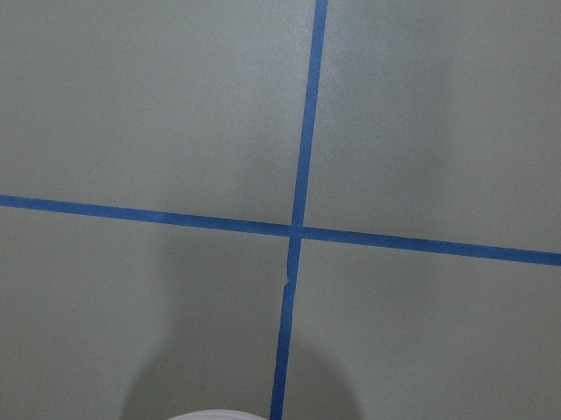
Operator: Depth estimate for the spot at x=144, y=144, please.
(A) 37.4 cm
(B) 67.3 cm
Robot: (A)
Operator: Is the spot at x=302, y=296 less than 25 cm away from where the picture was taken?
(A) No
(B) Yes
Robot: (A)
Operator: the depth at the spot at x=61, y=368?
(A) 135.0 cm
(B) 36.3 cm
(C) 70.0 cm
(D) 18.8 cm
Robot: (B)
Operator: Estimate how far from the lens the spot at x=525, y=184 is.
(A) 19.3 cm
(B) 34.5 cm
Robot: (B)
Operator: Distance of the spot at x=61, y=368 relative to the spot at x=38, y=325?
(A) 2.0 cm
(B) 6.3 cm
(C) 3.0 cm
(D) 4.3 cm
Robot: (D)
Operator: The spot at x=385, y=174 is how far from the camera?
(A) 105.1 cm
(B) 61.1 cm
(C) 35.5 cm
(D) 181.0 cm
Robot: (C)
